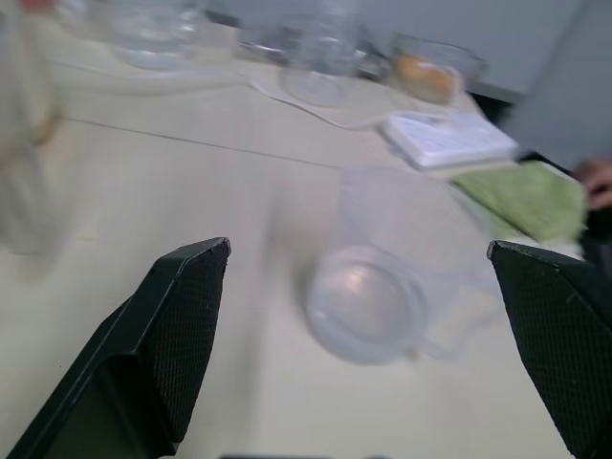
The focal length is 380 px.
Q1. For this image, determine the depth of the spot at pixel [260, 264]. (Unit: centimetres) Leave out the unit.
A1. 29.4

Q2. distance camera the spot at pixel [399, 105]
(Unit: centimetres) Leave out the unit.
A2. 58.2

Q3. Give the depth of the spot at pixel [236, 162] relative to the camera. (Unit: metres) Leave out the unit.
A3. 0.383

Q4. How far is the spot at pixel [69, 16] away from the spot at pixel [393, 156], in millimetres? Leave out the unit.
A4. 468

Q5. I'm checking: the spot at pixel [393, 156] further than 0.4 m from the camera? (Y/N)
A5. Y

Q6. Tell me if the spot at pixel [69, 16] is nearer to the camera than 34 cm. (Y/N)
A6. N

